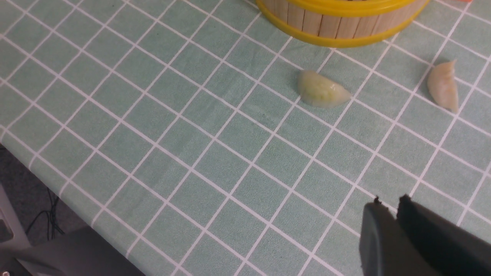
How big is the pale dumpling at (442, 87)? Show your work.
Physical size: about 4.4 cm
Edge pixels: (441, 63), (443, 107)
Size in the image = sqrt((443 - 441)^2 + (107 - 63)^2) = 44 px
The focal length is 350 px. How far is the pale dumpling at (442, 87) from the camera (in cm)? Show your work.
Depth = focal length * physical size / size in the image = 350 * 4.4 / 44 = 35.0 cm
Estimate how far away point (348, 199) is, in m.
0.337
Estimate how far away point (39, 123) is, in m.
0.381
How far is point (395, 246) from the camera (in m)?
0.088
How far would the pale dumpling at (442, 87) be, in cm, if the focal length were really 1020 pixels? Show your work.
Depth = focal length * physical size / size in the image = 1020 * 4.4 / 44 = 102.0 cm
